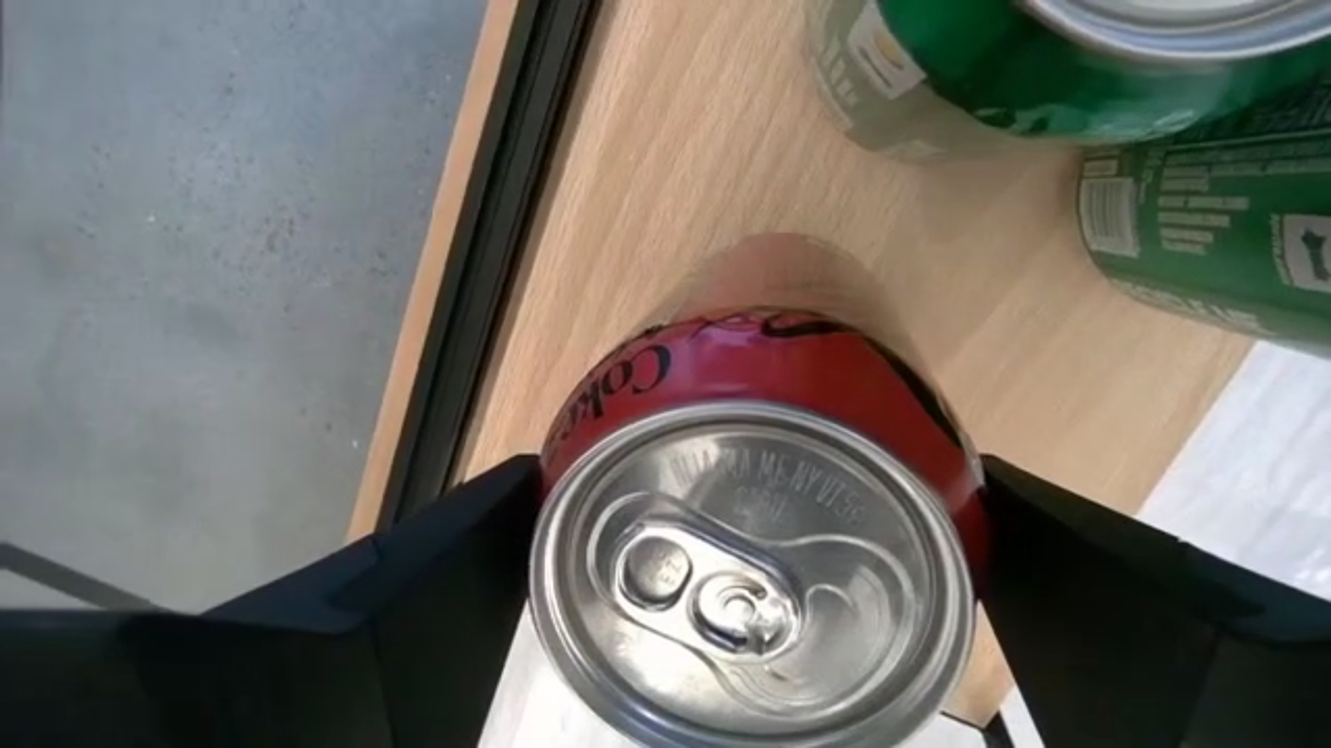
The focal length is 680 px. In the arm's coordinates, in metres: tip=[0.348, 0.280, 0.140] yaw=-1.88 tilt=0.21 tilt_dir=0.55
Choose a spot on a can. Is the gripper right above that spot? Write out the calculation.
Can: pixel (760, 547)
Spot straight below the gripper: (733, 497)
Gap right in the picture ≈ 0.005 m
Gap up in the picture ≈ 0.006 m (measured parallel to the ground, though from here the point appears below the landing spot)
Picture right, in the arm's axes = (cos(yaw), sin(yaw)) = (cos(-1.88), sin(-1.88)) = (-0.304, -0.953)
Picture up, in the arm's axes = (-sin(yaw), cos(yaw)) = (0.953, -0.304)
Move = gap right × picture right + gap up × picture up = 0.005 × (-0.304, -0.953) + 0.006 × (0.953, -0.304) = (0.004, -0.007) m
Goal = tip + move = (0.348, 0.280) + (0.004, -0.007) = (0.352, 0.273) m
Length of the move = √(0.004² + (-0.007)²) = 0.008 m
Lined up (within 0.02 m)? 0.008 < 0.02, so yes
